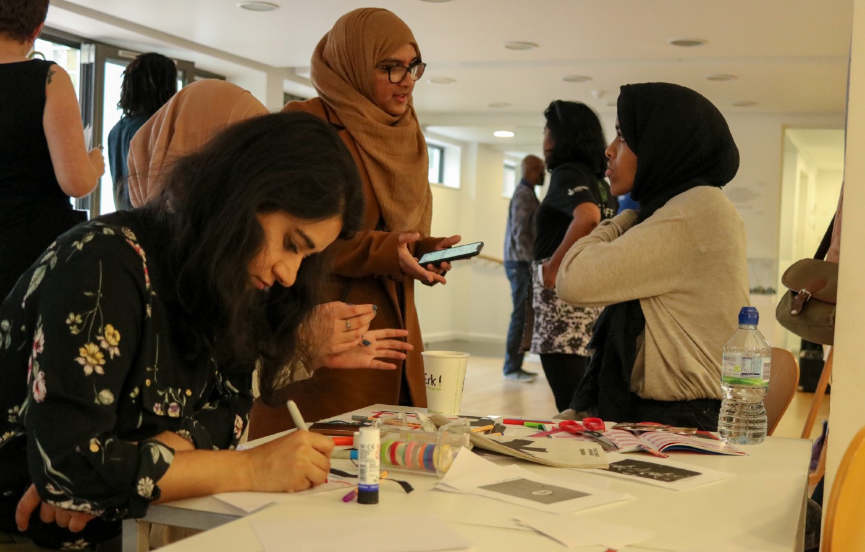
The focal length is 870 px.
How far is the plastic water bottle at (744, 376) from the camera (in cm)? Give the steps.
Edges: (750, 306), (741, 445)
Actual span across the line of sight ≈ 29.4 cm
Span in the image = √((750 − 741)² + (445 − 306)²) = 139 px
Depth = focal length × actual span / span in the image = 870 × 29.4 / 139 = 184.0 cm
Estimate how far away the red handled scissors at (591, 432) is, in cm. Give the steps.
Edges: (558, 423), (618, 447)
Actual span across the line of sight ≈ 12.8 cm
Span in the image = √((618 − 558)² + (447 − 423)²) = 65 px
Depth = focal length × actual span / span in the image = 870 × 12.8 / 65 = 171.3 cm
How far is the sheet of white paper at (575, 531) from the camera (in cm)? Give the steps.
Edges: (524, 526), (647, 531)
Actual span across the line of sight ≈ 15.5 cm
Span in the image = √((647 − 524)² + (531 − 526)²) = 123 px
Depth = focal length × actual span / span in the image = 870 × 15.5 / 123 = 109.6 cm
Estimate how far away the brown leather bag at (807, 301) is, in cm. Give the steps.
Edges: (807, 258), (807, 341)
Actual span across the line of sight ≈ 19.9 cm
Span in the image = 341 − 258 = 83 px
Depth = focal length × actual span / span in the image = 870 × 19.9 / 83 = 208.6 cm
